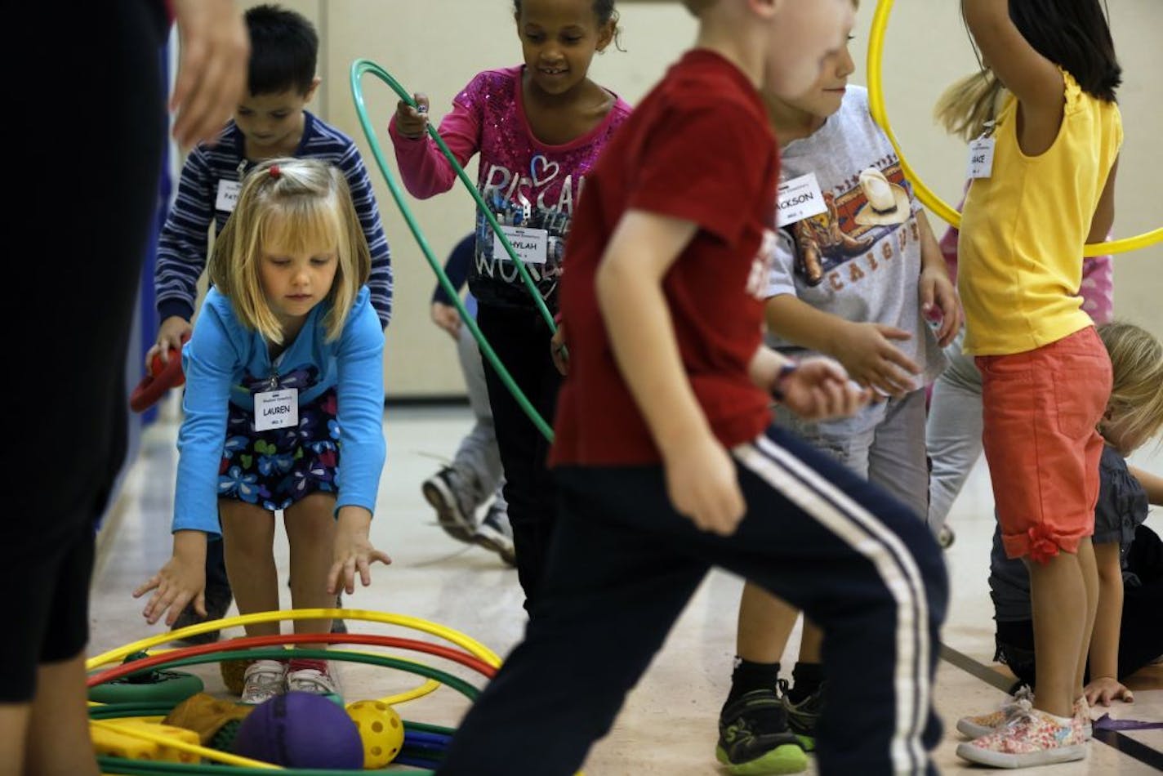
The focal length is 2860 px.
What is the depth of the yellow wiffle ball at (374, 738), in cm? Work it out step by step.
Opposite edges: (367, 699), (388, 765)
Real span ≈ 11.0 cm
Span in pixels = √((388 - 367)² + (765 - 699)²) = 69 px
Depth = focal length · real span / span in pixels = 2860 · 11.0 / 69 = 455.9 cm
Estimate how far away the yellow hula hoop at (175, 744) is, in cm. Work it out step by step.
Opposite edges: (98, 754), (283, 768)
Real span ≈ 26.4 cm
Span in pixels = √((283 - 98)² + (768 - 754)²) = 186 px
Depth = focal length · real span / span in pixels = 2860 · 26.4 / 186 = 405.9 cm
